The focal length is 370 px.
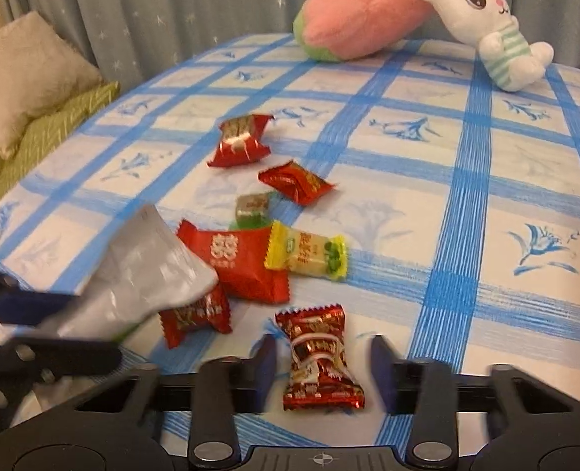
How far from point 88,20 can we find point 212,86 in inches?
31.51

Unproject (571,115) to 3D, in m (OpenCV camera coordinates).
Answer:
(0.316, -0.144, 0.323)

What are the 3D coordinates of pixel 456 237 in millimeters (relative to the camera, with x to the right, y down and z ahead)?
(101, 1, 214)

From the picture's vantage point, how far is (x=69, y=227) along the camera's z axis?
0.919 feet

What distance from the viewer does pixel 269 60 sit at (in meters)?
0.523

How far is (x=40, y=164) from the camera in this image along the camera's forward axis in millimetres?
385

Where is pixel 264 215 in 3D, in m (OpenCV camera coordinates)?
(-0.016, -0.013, 0.237)

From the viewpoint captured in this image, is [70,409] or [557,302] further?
[557,302]

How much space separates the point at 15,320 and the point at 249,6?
78.3cm

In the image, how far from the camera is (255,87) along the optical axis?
1.424ft

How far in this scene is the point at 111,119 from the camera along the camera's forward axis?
1.450 feet

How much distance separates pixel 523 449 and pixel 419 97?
14.94 inches

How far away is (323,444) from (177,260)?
0.103 meters

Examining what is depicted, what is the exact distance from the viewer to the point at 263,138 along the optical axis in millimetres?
329

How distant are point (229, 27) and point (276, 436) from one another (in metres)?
0.853

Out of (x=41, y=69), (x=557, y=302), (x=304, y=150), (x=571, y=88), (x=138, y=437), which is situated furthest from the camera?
(x=41, y=69)

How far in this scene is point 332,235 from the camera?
0.753ft

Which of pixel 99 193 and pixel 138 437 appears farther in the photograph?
pixel 99 193

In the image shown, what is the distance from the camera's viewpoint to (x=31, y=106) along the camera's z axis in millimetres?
819

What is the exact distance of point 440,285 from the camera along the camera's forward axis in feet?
0.623

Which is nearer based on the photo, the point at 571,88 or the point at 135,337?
the point at 135,337

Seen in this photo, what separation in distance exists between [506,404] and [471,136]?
28.8 cm

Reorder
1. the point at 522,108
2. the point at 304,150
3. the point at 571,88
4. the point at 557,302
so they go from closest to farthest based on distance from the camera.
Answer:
the point at 557,302
the point at 304,150
the point at 522,108
the point at 571,88
